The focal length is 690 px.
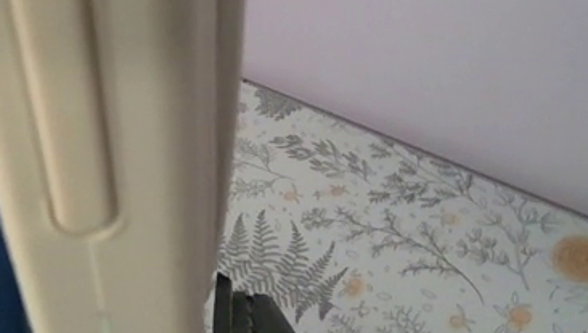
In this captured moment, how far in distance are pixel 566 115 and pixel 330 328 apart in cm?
22.6

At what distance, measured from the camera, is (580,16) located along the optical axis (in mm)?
434

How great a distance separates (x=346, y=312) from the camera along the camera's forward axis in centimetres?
54.7

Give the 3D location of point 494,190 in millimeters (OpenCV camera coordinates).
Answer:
(158, 18, 594)

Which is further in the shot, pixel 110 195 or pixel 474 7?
pixel 474 7

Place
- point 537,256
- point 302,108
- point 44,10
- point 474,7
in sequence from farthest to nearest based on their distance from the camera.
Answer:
point 302,108 → point 537,256 → point 474,7 → point 44,10

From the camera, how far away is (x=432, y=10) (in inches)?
19.86

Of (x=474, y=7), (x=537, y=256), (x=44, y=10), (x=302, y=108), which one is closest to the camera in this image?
(x=44, y=10)

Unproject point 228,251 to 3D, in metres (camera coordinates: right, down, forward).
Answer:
(-0.058, 0.072, 0.601)

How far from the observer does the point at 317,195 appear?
623mm

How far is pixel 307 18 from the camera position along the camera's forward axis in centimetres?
59.9

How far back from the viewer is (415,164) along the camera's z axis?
0.624 m

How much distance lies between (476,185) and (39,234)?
1.893ft

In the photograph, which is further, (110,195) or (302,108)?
(302,108)

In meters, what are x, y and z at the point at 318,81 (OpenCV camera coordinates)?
(0.021, -0.082, 0.665)

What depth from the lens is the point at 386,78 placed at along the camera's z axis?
59.5 cm

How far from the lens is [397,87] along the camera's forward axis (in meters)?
0.597

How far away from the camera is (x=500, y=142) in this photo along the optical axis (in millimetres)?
571

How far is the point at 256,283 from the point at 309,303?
0.047 metres

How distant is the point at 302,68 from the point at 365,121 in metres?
0.077

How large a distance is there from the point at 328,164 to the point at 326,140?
0.030 metres

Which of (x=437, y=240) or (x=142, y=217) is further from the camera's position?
(x=437, y=240)
